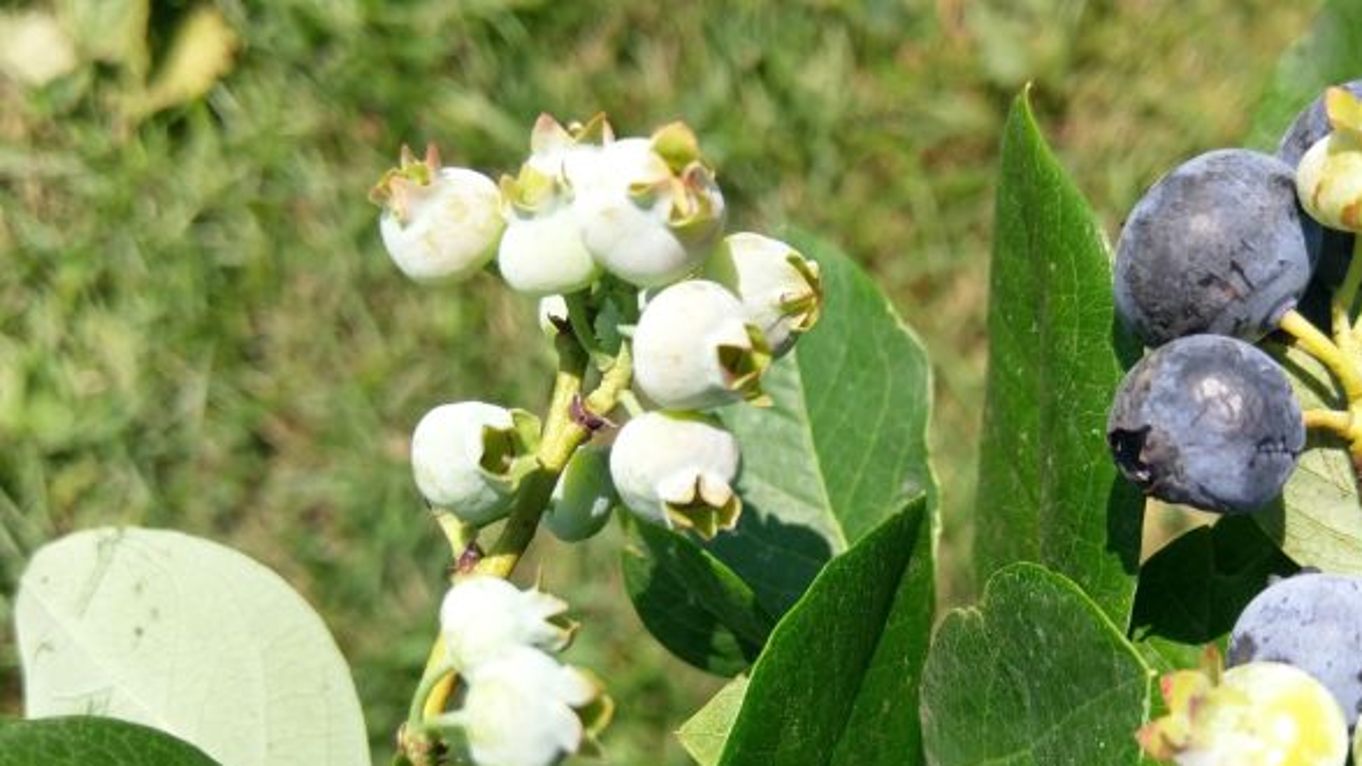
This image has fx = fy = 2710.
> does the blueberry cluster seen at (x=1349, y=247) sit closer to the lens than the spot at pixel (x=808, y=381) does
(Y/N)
Y.
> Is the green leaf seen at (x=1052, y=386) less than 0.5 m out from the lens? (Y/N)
Y.
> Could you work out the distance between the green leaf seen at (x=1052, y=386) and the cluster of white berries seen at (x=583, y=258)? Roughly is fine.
Approximately 0.04 m.
